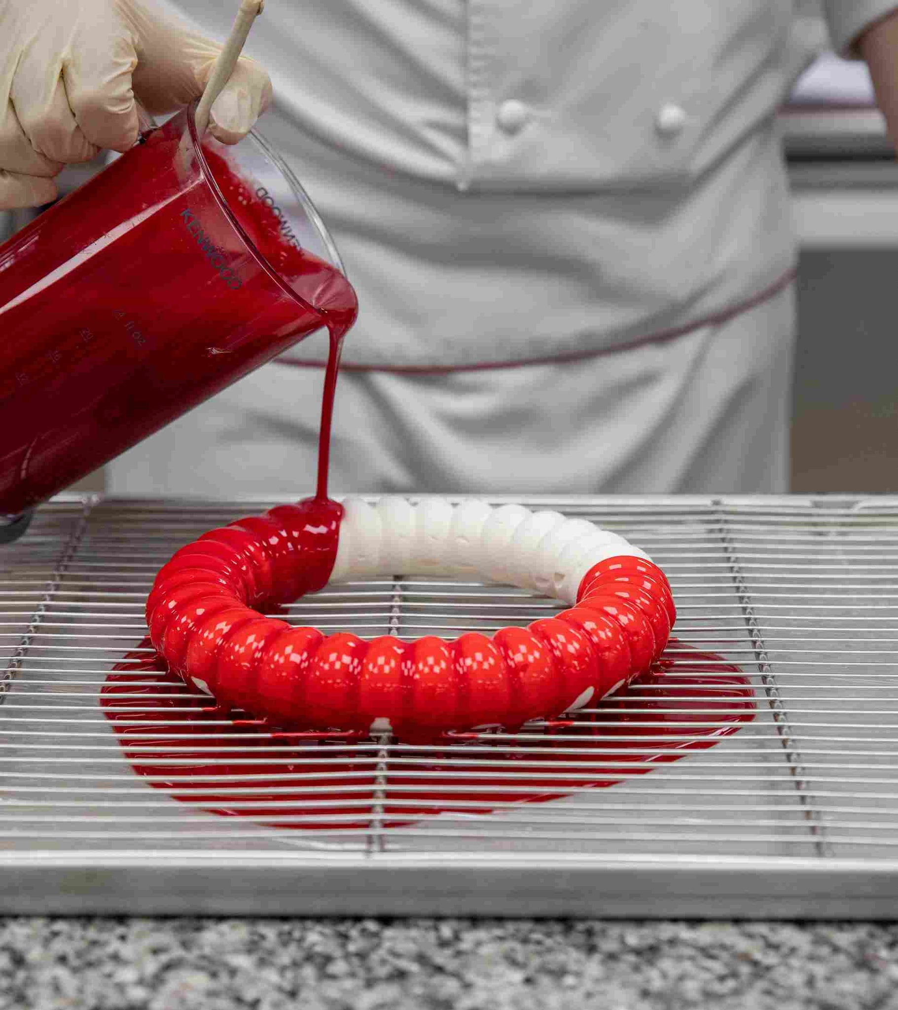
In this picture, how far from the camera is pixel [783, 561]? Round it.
83 centimeters.
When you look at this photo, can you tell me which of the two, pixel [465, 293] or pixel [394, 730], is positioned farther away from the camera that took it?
Pixel [465, 293].
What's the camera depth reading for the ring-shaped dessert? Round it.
69 centimeters.
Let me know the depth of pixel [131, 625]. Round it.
78 centimeters.
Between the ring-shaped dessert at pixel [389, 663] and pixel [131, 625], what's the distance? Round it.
14 centimeters.
